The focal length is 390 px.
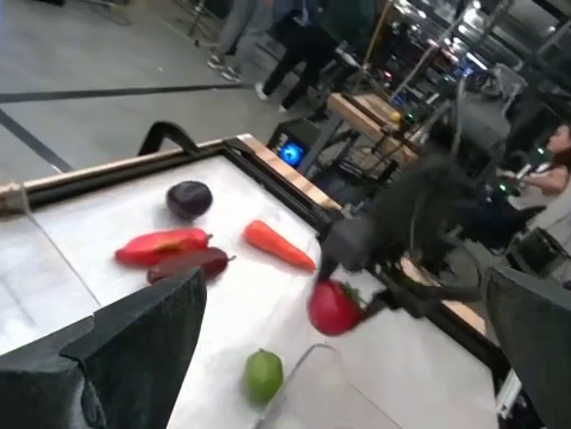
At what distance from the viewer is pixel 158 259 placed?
1.666 ft

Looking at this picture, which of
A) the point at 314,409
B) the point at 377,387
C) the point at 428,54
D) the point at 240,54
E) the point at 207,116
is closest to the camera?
the point at 314,409

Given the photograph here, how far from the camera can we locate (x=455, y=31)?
446.9 centimetres

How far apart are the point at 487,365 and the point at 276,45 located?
15.883 ft

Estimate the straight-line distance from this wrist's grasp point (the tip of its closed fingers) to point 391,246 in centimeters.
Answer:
30.6

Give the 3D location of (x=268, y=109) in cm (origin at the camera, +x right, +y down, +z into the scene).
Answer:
(-19.1, -120.4, 444.5)

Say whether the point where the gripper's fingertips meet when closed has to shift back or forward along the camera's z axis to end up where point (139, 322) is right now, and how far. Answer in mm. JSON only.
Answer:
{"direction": "back", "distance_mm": 34}

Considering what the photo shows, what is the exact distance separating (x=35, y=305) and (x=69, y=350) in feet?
1.338

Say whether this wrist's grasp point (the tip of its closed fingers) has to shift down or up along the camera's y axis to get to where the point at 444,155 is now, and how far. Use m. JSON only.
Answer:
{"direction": "up", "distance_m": 0.081}

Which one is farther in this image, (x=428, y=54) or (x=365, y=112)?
(x=428, y=54)

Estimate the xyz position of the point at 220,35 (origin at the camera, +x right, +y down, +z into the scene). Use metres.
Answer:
(-0.805, -2.241, 4.886)

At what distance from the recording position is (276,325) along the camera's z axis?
21.74 inches

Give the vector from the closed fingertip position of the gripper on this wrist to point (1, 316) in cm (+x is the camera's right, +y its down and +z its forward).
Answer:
(-28.5, 7.6, 27.0)

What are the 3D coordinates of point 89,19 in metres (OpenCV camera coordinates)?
(-1.772, -1.767, 3.602)

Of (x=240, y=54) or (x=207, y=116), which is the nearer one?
(x=207, y=116)

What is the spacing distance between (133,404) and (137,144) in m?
2.609

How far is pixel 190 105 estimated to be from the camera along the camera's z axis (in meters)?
3.373

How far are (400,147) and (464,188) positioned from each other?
1926mm

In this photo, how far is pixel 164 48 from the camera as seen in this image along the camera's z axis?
13.358ft

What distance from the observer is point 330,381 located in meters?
0.523

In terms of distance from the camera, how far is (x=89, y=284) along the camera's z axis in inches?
17.75

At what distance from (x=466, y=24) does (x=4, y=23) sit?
448.6 cm

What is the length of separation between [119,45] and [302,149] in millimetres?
2116

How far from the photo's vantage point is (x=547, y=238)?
5007 mm

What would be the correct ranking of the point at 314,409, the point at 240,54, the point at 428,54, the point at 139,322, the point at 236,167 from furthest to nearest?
the point at 240,54, the point at 428,54, the point at 236,167, the point at 314,409, the point at 139,322

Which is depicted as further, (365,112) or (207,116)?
(207,116)

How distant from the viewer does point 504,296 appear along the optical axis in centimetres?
9.2
